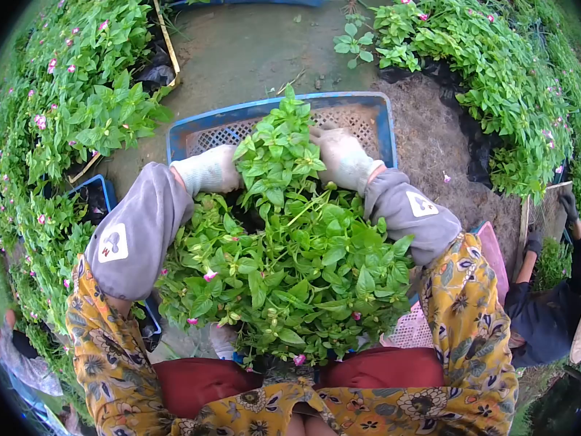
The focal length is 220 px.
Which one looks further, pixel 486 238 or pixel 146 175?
pixel 486 238

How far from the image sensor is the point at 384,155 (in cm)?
37.6

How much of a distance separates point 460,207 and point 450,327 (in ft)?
1.32

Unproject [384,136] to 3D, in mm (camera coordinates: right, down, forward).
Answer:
(171, -147, 362)

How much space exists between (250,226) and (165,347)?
0.53 meters

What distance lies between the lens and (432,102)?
406 mm

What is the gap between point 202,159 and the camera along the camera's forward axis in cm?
26.4

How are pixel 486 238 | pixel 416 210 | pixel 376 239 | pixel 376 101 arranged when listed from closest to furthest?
pixel 376 239, pixel 416 210, pixel 376 101, pixel 486 238

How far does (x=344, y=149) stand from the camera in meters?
0.30

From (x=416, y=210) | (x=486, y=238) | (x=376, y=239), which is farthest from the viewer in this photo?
(x=486, y=238)

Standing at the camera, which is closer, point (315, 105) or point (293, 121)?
point (293, 121)

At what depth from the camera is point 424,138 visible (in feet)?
1.39

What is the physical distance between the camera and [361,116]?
1.249 ft

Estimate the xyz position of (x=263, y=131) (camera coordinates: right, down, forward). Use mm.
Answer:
(-34, -109, 264)

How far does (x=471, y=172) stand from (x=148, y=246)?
0.66 m

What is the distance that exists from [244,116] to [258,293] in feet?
0.99

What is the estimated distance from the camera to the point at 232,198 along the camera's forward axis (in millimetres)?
345

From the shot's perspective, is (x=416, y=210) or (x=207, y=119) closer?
(x=416, y=210)

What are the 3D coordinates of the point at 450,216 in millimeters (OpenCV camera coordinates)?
(210, 0, 239)

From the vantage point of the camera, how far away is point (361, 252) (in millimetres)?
244

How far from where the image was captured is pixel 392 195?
0.27 meters

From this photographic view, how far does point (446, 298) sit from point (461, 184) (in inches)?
16.15

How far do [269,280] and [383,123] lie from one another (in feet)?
1.06
